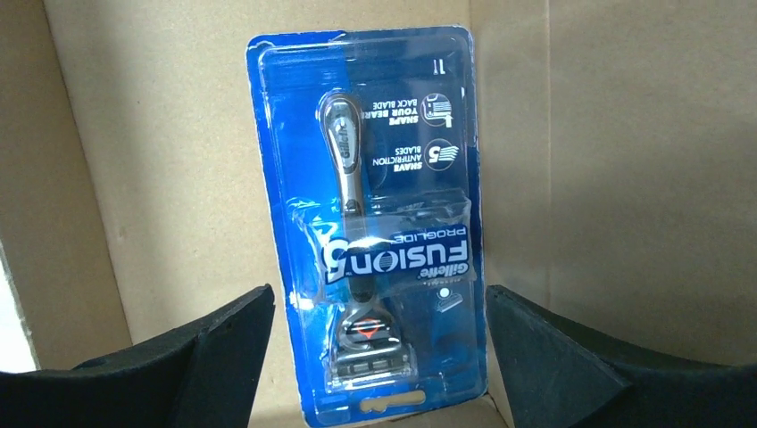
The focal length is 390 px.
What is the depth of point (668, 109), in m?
0.09
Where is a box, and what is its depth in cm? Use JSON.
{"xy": [619, 119], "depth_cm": 10.3}
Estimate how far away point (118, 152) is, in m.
0.17
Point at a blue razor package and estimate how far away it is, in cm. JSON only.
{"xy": [363, 94], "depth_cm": 17.7}
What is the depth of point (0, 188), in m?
0.12
